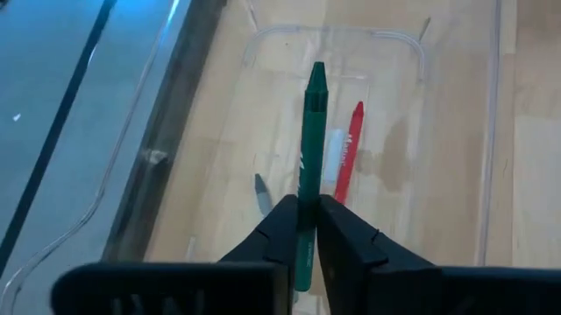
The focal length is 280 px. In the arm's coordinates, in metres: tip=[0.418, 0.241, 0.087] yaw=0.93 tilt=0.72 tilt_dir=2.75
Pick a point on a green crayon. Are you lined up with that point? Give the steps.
Green crayon: at (308, 166)
Spot straight below the gripper: (326, 232)
Error right in the picture ≈ 0.003 m
Error up in the picture ≈ 0.011 m
Picture right, in the arm's axes = (cos(yaw), sin(yaw)) = (cos(0.93), sin(0.93)) = (0.598, 0.802)
Picture up, in the arm's axes = (-sin(yaw), cos(yaw)) = (-0.802, 0.598)
Move = error right × picture right + error up × picture up = 0.003 × (0.598, 0.802) + 0.011 × (-0.802, 0.598) = (-0.007, 0.009) m
Goal = tip + move = (0.418, 0.241) + (-0.007, 0.009) = (0.411, 0.250) m
Length of the move = √((-0.007)² + 0.009²) = 0.011 m
Lined up (within 0.02 m)? 0.011 < 0.02, so yes
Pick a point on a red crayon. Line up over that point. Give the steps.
Red crayon: at (348, 151)
Spot straight below the gripper: (326, 232)
Error right in the picture ≈ 0.020 m
Error up in the picture ≈ 0.056 m
Picture right, in the arm's axes = (cos(yaw), sin(yaw)) = (cos(0.93), sin(0.93)) = (0.598, 0.802)
Picture up, in the arm's axes = (-sin(yaw), cos(yaw)) = (-0.802, 0.598)
Move = error right × picture right + error up × picture up = 0.020 × (0.598, 0.802) + 0.056 × (-0.802, 0.598) = (-0.033, 0.050) m
Goal = tip + move = (0.418, 0.241) + (-0.033, 0.050) = (0.385, 0.291) m
Length of the move = √((-0.033)² + 0.050²) = 0.060 m
Lined up before moving (within 0.02 m)? 0.060 ≥ 0.02, so no
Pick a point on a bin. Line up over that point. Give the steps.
Bin: at (412, 52)
Spot straight below the gripper: (326, 232)
Error right in the picture ≈ 0.074 m
Error up in the picture ≈ 0.132 m
Picture right, in the arm's axes = (cos(yaw), sin(yaw)) = (cos(0.93), sin(0.93)) = (0.598, 0.802)
Picture up, in the arm's axes = (-sin(yaw), cos(yaw)) = (-0.802, 0.598)
Move = error right × picture right + error up × picture up = 0.074 × (0.598, 0.802) + 0.132 × (-0.802, 0.598) = (-0.062, 0.138) m
Goal = tip + move = (0.418, 0.241) + (-0.062, 0.138) = (0.356, 0.379) m
Length of the move = √((-0.062)² + 0.138²) = 0.151 m
Lined up before moving (within 0.02 m)? 0.151 ≥ 0.02, so no
